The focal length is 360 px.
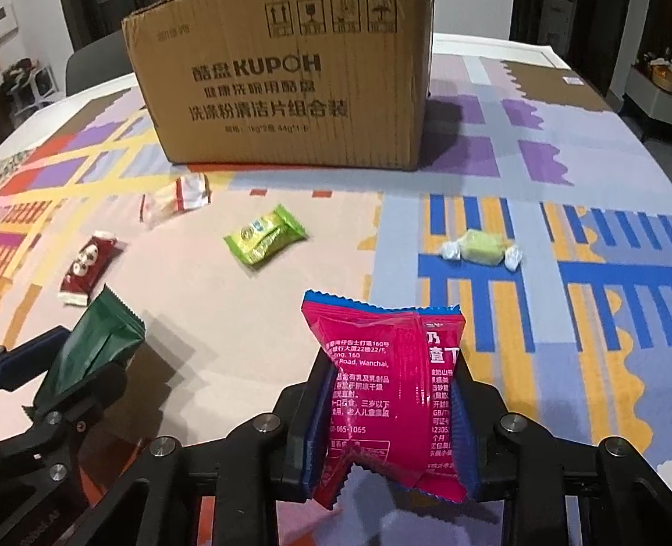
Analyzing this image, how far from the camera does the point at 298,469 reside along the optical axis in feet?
0.22

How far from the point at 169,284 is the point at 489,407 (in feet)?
0.68

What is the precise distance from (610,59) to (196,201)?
9.671ft

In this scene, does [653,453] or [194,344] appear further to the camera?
[194,344]

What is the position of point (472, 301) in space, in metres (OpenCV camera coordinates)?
(0.073, 0.016, 0.183)

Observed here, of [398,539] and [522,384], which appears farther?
[522,384]

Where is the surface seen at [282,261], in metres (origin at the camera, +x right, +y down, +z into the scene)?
(-0.033, -0.007, 0.218)

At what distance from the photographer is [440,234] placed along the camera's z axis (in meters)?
0.22

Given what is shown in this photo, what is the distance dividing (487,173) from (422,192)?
59 mm

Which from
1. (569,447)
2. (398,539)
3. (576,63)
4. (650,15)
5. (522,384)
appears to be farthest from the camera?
(576,63)

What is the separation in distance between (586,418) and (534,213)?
143mm

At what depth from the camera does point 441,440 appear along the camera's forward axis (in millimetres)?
87

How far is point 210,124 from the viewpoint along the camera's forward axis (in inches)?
10.29

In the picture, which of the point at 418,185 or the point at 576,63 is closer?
the point at 418,185

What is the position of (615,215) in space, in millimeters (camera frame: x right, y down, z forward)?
(206, -42, 206)

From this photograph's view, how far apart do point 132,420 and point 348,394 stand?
0.14m

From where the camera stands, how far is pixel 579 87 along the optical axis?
0.36 metres

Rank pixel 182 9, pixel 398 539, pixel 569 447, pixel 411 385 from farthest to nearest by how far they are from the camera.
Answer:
pixel 182 9
pixel 398 539
pixel 411 385
pixel 569 447

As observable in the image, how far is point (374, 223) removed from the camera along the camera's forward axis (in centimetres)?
22.9

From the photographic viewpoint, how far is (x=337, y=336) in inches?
4.24

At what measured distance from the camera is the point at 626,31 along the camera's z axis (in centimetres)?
138.9

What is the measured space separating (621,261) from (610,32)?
2914 millimetres

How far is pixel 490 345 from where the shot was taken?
0.17 m
